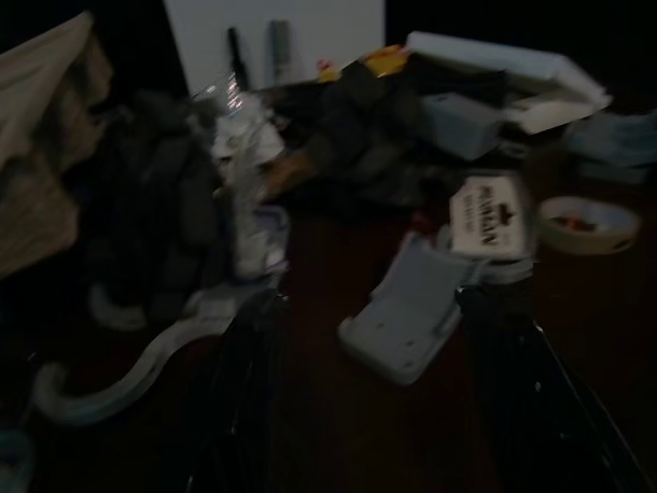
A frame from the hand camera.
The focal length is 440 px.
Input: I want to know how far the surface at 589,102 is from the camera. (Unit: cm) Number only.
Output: 42.0
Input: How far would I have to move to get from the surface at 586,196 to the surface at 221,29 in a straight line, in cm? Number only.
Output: 61.7
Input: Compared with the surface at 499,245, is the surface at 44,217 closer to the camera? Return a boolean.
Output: True
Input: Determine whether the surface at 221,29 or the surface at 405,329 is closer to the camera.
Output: surface at 405,329
